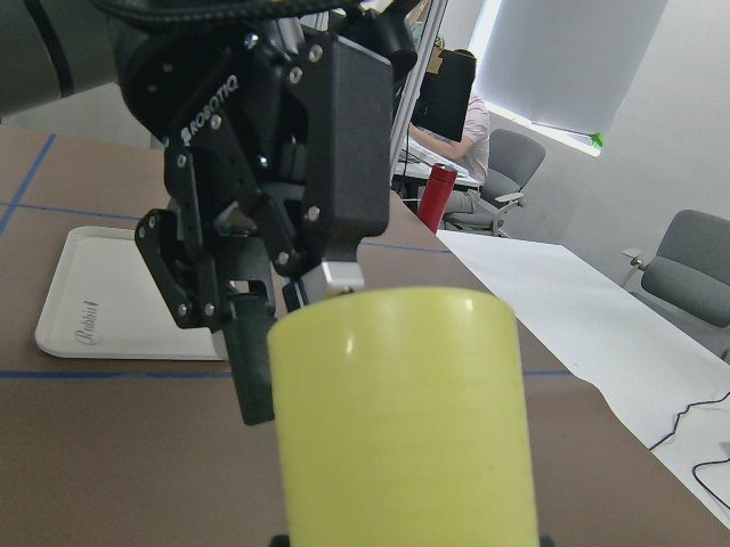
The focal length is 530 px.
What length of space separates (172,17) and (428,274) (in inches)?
33.04

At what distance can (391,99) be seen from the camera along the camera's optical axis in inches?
7.36

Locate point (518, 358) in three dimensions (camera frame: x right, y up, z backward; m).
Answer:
(0.042, -0.024, -0.144)

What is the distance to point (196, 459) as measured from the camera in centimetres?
48.1

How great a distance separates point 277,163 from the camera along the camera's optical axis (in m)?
0.191

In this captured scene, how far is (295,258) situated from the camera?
179 mm

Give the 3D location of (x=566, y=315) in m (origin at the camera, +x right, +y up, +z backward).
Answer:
(0.479, -0.104, -1.265)

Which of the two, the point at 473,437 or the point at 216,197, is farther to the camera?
the point at 216,197

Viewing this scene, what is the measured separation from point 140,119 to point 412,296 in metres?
0.162

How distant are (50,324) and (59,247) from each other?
0.193 metres

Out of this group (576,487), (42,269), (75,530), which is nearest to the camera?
(75,530)

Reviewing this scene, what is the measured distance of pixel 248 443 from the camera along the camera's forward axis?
20.23 inches

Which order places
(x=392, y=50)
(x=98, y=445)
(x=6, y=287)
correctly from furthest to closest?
(x=6, y=287) → (x=98, y=445) → (x=392, y=50)

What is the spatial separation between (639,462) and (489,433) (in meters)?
0.644

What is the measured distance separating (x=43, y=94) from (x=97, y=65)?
3.0 cm

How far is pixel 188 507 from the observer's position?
1.432 feet

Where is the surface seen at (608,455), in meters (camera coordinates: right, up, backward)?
(0.298, -0.226, -0.648)

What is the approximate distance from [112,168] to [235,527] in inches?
33.34

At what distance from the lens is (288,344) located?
0.134 metres

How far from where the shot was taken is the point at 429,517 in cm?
11.4

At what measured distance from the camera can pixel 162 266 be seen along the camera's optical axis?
8.78 inches

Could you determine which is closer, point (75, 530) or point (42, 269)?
point (75, 530)

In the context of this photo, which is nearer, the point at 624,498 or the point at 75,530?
the point at 75,530
